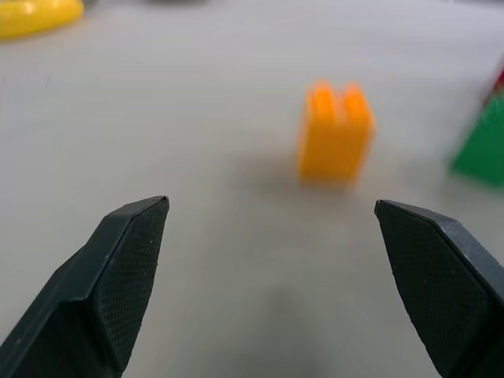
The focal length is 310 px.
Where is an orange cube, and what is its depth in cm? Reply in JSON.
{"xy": [339, 124], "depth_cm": 15.4}
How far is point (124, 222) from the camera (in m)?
0.07
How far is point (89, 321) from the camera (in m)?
0.06
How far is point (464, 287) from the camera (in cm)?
6.2
